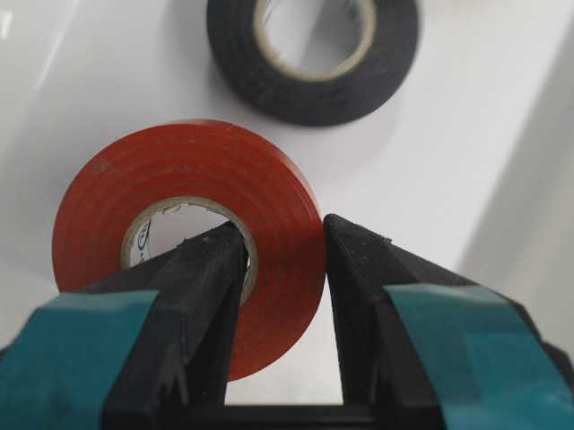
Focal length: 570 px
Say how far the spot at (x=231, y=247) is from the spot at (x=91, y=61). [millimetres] 103 millimeters.
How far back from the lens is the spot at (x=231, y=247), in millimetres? 131 millimeters.
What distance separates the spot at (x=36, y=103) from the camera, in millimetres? 195 millimeters.
